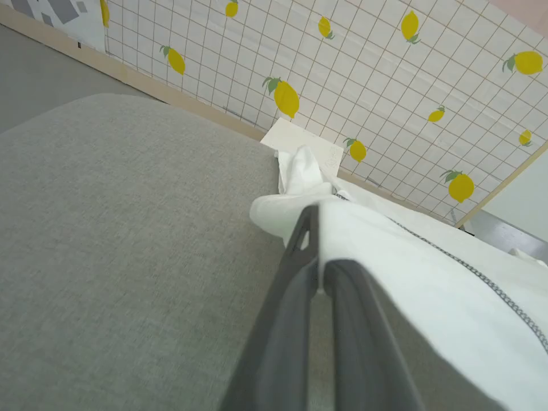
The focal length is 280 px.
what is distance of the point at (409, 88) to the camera Roughly 0.677 m.
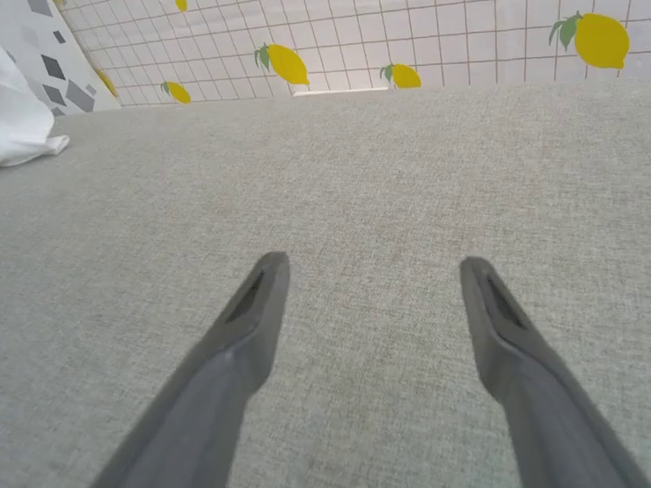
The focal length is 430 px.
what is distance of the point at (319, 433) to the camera Roughly 0.132 m.
